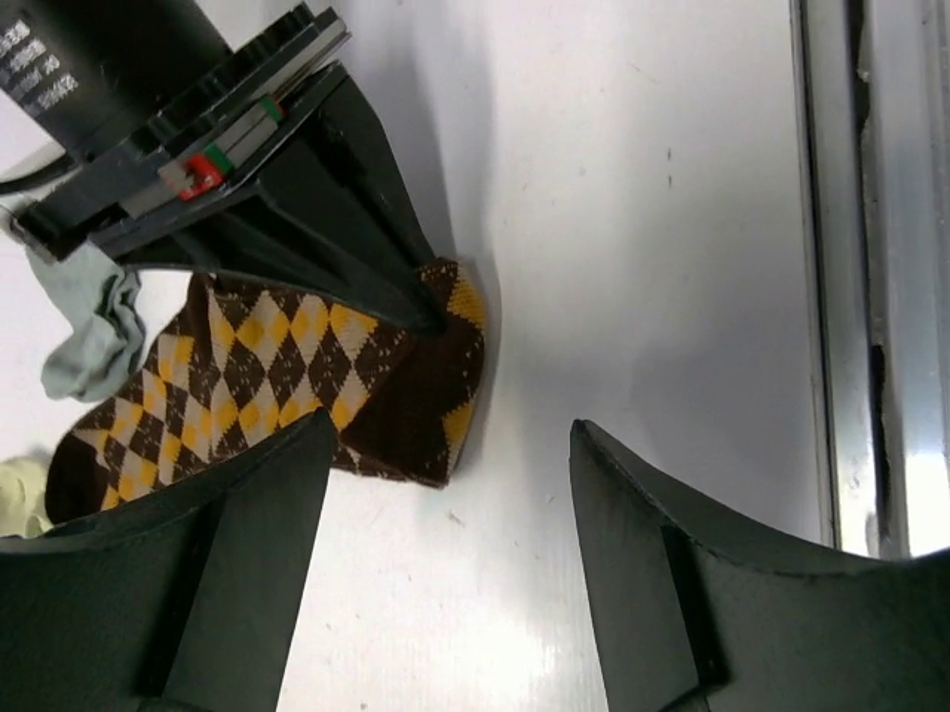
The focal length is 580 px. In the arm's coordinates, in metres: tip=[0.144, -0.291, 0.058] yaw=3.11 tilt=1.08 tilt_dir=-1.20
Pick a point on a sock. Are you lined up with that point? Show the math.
Sock: pixel (297, 373)
Spot straight below the gripper: (542, 423)
Gap right in the picture ≈ -0.111 m
Gap up in the picture ≈ 0.017 m
Picture right, in the arm's axes = (cos(yaw), sin(yaw)) = (cos(3.11), sin(3.11)) = (-1.000, 0.032)
Picture up, in the arm's axes = (-sin(yaw), cos(yaw)) = (-0.032, -1.000)
Move = gap right * picture right + gap up * picture up = -0.111 * (-1.000, 0.032) + 0.017 * (-0.032, -1.000) = (0.110, -0.021) m
New position = tip + move = (0.144, -0.291) + (0.110, -0.021) = (0.254, -0.312) m
Length of the move = sqrt(0.110^2 + (-0.021)^2) = 0.112 m
Lined up (within 0.02 m)? 0.112 >= 0.02, so no
